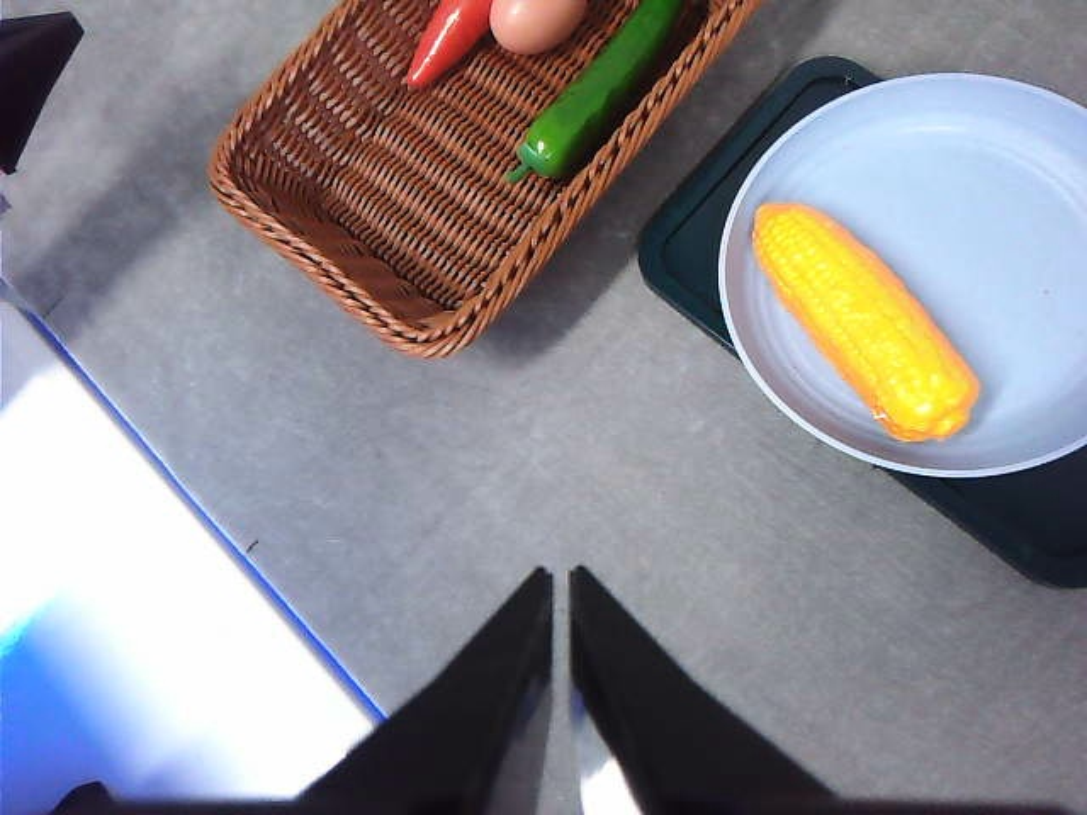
Depth-wise, which is further back, the green pepper at pixel [571, 126] or the corn at pixel [877, 335]?
Answer: The green pepper
How long would the corn at pixel [877, 335] be if I held it up to a ruler?
Answer: 5.3 inches
How far is the black tray at pixel [1025, 517] from where the picture was taken?
Answer: 13.6 inches
